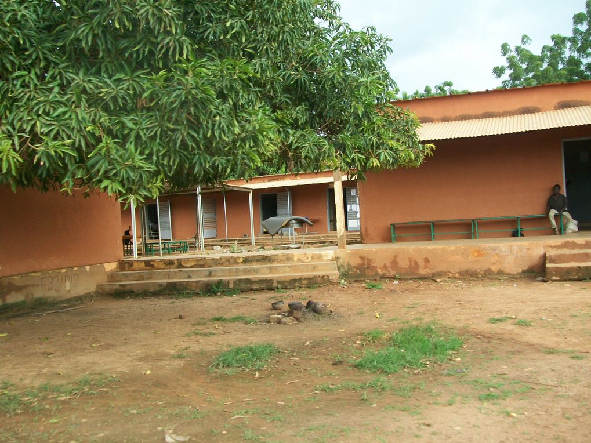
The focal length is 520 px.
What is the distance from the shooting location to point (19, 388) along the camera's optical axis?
176 inches

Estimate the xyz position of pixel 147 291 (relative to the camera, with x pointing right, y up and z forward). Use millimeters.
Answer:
(-2842, -1343, 10025)

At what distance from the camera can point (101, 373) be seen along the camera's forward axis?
4888 millimetres

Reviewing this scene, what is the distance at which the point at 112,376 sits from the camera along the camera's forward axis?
4.78 metres

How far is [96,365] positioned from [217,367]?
124 cm

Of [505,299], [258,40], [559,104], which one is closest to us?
[258,40]

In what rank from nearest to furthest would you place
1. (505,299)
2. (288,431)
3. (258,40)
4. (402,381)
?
(288,431) → (402,381) → (258,40) → (505,299)

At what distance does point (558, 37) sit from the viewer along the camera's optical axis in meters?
25.4

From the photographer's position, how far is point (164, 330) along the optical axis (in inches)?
269

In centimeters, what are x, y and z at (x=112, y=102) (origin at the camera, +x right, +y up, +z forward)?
(-161, 104, 459)

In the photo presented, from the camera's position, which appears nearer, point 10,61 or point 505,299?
point 10,61

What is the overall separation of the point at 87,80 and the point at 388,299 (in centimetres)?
561

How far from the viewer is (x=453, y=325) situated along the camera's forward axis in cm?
625

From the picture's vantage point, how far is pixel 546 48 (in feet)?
85.1

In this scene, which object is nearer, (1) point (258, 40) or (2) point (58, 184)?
(1) point (258, 40)

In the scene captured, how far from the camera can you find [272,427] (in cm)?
352

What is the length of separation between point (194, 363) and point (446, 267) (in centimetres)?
588

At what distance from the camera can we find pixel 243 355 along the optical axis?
5129mm

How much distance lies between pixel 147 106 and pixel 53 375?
2.63 metres

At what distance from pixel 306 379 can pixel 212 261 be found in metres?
6.08

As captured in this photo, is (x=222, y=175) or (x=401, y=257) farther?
(x=401, y=257)

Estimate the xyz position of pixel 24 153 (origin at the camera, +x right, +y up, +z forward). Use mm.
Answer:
(-2364, 593, 4544)

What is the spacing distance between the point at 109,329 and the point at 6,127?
345 centimetres
